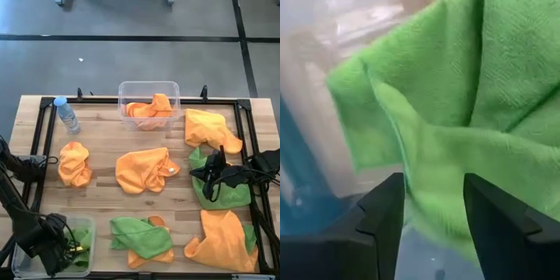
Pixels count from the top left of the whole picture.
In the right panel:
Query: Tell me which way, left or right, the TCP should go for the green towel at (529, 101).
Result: right
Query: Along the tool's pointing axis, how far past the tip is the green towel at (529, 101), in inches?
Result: 1.9 inches
